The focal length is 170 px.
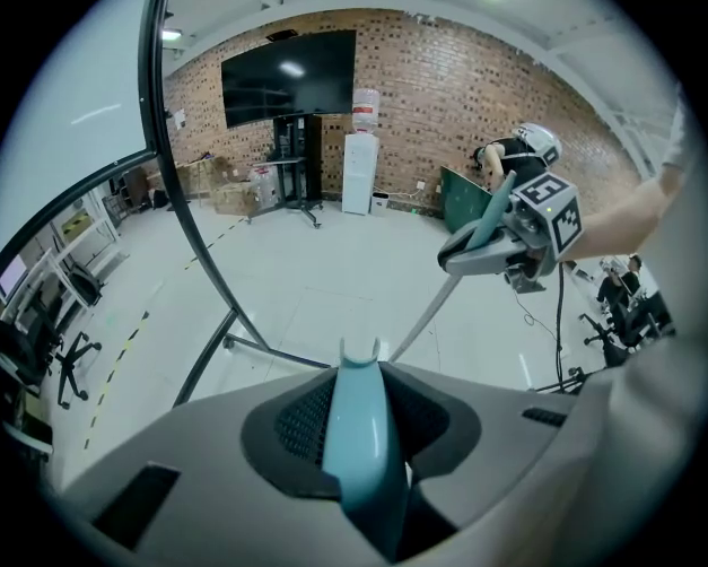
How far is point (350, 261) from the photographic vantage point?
49.48 inches

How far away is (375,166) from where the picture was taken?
1.61 meters

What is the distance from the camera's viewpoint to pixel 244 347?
2.410 ft

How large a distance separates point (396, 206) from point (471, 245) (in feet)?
7.03

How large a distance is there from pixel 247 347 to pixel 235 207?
176.0 centimetres

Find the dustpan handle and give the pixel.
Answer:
(363,450)

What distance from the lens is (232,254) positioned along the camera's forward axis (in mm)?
1222

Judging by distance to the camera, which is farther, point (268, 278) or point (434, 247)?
point (434, 247)

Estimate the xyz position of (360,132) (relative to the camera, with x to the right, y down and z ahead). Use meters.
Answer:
(0.061, -1.454, 1.322)

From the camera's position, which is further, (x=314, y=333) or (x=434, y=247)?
(x=434, y=247)

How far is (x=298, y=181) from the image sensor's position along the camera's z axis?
157.4 cm

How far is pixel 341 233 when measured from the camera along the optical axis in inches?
60.75

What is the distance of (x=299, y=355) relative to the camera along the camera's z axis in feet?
2.45

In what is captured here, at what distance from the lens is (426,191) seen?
1869 mm

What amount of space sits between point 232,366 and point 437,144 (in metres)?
2.58

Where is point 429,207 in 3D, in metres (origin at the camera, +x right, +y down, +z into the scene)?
(0.973, -0.985, 1.981)

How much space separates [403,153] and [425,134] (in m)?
0.32

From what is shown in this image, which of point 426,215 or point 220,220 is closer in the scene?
point 220,220
